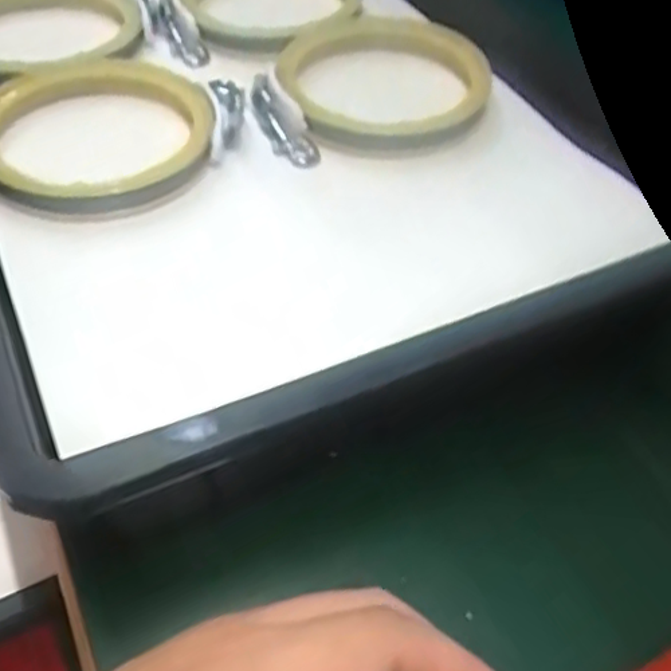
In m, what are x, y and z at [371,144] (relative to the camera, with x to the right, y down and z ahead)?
(0.020, -0.105, 0.416)

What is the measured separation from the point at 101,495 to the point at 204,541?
9.1 cm

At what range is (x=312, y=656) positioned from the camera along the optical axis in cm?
21.0

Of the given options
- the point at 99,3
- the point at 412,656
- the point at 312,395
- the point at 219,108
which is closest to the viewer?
the point at 412,656

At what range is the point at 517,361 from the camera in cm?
34.7

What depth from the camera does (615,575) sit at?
380 millimetres

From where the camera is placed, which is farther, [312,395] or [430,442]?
[430,442]

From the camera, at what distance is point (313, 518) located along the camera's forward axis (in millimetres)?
347

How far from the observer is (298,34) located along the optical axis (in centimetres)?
46.0

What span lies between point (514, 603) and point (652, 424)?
112mm

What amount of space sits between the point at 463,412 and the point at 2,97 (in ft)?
0.976

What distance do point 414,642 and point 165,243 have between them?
240 millimetres

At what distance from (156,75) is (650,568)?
0.379 meters

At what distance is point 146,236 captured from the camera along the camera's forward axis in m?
0.380

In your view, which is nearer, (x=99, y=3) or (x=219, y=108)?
(x=219, y=108)

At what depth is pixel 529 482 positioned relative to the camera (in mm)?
371

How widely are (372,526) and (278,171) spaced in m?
0.192

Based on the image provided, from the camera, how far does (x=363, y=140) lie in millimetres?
415

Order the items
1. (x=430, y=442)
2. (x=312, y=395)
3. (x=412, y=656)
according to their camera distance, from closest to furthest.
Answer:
(x=412, y=656)
(x=312, y=395)
(x=430, y=442)

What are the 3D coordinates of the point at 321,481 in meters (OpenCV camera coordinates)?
(-0.006, 0.066, 0.340)

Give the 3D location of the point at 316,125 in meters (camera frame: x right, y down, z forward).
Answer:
(-0.011, -0.117, 0.420)

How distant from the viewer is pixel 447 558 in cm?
37.3
